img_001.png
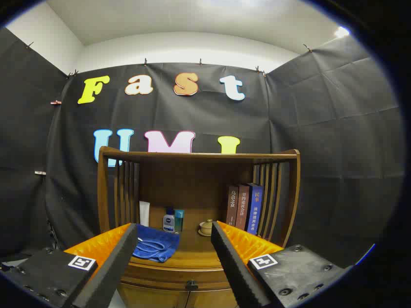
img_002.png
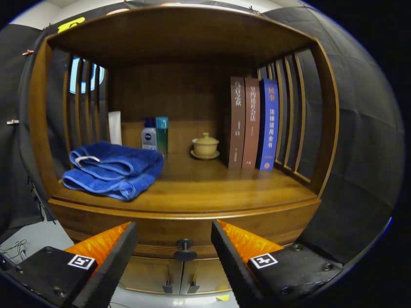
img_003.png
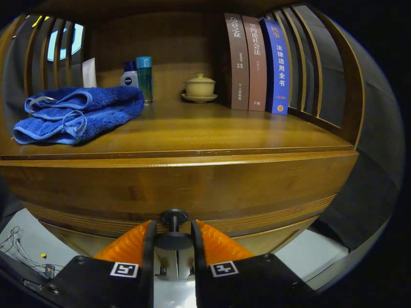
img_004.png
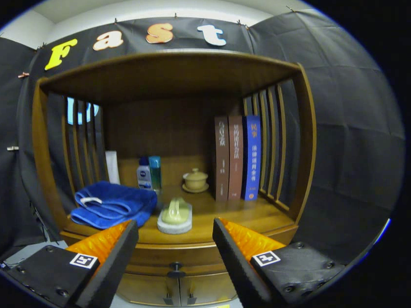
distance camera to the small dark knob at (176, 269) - 23.0 cm.
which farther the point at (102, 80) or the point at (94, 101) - The point at (94, 101).
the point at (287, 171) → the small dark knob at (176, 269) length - 82.8 cm.
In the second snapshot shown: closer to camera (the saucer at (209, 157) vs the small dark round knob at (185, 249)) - The small dark round knob.
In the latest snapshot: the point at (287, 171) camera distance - 85.1 cm.
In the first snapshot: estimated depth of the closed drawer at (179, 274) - 31.6 cm.
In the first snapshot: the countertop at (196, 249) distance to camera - 47.3 cm.
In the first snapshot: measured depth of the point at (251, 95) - 130.3 cm.
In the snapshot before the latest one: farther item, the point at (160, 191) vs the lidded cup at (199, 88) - The lidded cup at (199, 88).
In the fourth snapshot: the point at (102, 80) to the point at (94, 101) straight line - 20.1 cm.
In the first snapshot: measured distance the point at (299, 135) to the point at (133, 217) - 116.3 cm.
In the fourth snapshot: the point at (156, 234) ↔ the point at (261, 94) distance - 49.2 cm.
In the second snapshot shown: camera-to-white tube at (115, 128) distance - 41.7 cm.
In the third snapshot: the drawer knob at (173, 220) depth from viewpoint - 12.3 cm.
